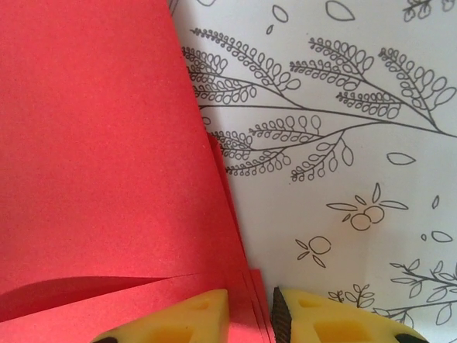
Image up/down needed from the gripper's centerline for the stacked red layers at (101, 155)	Up
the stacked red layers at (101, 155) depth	9 centimetres
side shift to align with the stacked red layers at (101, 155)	Left by 4 centimetres
